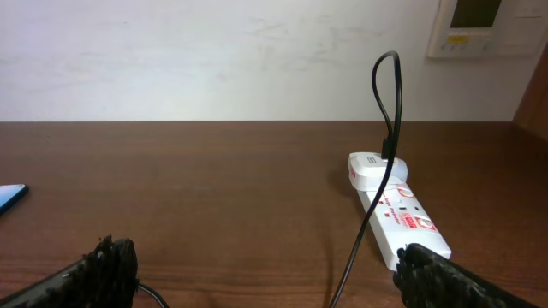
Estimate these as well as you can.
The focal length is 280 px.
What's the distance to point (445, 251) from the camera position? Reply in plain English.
In this image, the depth of point (445, 251) is roughly 28.2 cm.
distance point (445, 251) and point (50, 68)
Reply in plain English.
From point (445, 251) to point (50, 68) it is 75.1 cm.
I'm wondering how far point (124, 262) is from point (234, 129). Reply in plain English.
The Euclidean distance from point (234, 129) to point (124, 262) measures 51.3 cm.
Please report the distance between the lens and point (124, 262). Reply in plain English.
The distance between the lens and point (124, 262) is 8.8 cm.
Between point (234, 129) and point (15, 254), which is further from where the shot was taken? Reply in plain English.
In this photo, of point (15, 254) and point (234, 129), the more distant one is point (234, 129).
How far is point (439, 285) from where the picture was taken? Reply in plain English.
From the lens, point (439, 285) is about 7.6 cm away.
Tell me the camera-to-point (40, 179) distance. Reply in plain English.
From where the picture was taken, point (40, 179) is about 43.1 cm away.
